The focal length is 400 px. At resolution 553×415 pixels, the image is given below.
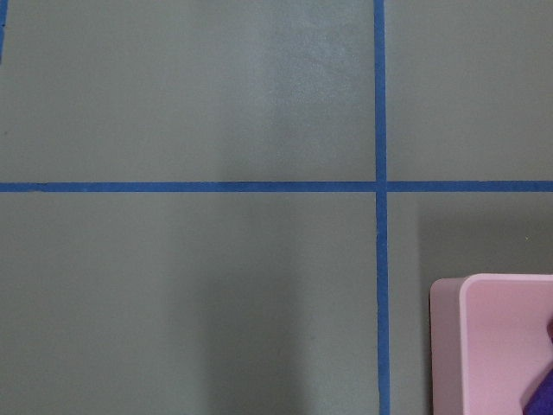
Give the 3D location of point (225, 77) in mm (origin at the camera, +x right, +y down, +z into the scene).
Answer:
(-51, -128, 397)

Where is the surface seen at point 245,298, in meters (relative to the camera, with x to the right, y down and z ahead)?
(-0.030, 0.086, 0.371)

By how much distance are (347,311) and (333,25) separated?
0.275 metres

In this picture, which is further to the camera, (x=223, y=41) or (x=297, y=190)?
(x=223, y=41)

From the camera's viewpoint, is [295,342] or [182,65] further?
[182,65]

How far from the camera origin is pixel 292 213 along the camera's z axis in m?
0.376

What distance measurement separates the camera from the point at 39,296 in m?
0.390

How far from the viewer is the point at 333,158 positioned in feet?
1.241

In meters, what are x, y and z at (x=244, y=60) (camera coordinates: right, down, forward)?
(-0.032, -0.144, 0.398)

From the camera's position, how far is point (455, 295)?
26.7cm

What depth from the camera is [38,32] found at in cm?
42.3

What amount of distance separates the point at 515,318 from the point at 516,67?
0.752 feet

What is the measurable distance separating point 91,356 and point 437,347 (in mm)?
312

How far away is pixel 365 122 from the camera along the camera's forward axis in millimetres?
379

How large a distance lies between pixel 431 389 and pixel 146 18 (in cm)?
45.0

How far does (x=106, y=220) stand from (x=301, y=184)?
7.62 inches

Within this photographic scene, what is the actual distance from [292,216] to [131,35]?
0.251 metres

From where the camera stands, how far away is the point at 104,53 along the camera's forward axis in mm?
413

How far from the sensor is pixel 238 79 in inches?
15.58

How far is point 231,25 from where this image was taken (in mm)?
403

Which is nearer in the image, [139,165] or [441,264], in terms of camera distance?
[441,264]
